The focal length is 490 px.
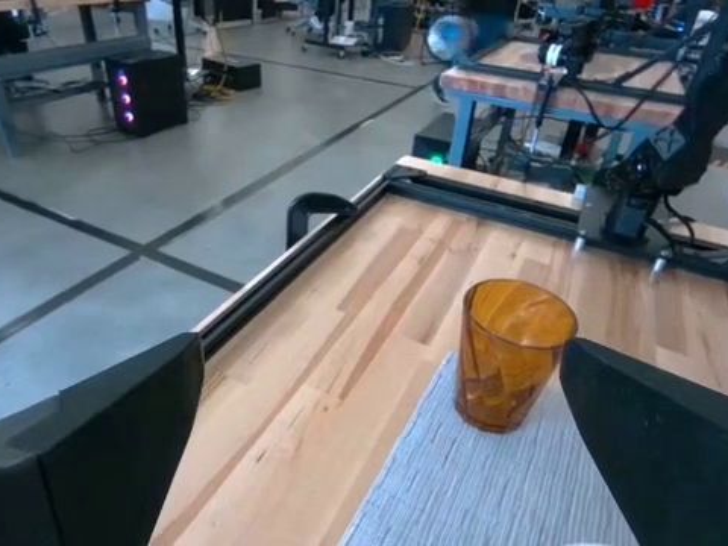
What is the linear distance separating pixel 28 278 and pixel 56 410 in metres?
2.389

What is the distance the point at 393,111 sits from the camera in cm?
441.5

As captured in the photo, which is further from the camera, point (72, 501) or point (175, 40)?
point (175, 40)

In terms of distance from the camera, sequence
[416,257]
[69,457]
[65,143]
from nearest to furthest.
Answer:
[69,457]
[416,257]
[65,143]

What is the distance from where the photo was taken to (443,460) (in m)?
0.422

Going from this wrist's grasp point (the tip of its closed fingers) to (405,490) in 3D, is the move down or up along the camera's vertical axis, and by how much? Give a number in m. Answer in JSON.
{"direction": "down", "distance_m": 0.156}

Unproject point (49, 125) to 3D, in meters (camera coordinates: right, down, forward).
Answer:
(-2.310, -1.086, 3.508)

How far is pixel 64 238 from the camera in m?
2.296

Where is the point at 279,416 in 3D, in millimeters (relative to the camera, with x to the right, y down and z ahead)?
(-78, 132, 448)

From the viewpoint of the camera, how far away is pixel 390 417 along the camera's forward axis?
45.6 cm

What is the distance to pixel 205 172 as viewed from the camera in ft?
9.973

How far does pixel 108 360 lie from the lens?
1676mm

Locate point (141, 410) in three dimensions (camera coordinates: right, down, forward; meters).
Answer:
(-0.036, 0.022, 0.078)

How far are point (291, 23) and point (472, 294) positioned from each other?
7.126m

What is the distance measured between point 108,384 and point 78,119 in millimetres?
4318

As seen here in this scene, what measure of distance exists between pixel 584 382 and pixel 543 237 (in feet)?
2.340

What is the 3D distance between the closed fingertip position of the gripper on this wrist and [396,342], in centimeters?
43.9

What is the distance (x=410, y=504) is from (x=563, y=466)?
0.143 metres

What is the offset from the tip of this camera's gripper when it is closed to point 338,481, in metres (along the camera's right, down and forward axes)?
(-0.027, 0.150, 0.288)

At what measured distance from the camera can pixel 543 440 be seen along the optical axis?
0.448 m

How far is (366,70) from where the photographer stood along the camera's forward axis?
5.483 metres

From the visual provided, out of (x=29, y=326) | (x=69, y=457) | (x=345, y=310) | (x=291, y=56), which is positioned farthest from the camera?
(x=291, y=56)

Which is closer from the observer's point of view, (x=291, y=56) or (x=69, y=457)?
(x=69, y=457)

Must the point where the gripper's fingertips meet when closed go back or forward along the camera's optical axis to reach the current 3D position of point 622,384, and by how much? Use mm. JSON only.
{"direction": "back", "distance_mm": 21}

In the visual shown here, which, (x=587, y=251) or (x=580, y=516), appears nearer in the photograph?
(x=580, y=516)

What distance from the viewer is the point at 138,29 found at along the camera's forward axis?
3491 mm

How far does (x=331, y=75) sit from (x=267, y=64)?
29.46 inches
